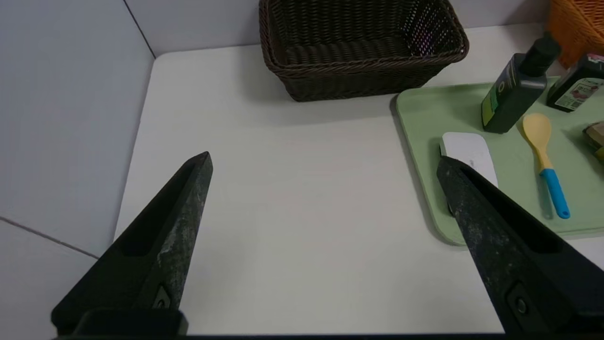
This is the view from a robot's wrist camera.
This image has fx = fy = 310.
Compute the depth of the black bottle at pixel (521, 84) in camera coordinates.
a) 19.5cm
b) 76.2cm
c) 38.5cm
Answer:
c
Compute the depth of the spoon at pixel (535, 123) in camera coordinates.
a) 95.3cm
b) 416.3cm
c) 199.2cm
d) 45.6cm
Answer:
d
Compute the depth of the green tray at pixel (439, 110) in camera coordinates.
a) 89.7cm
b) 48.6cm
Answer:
b
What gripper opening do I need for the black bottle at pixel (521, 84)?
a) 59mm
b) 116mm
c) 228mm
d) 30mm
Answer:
a
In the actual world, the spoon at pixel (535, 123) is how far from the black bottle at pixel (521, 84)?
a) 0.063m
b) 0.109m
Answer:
b
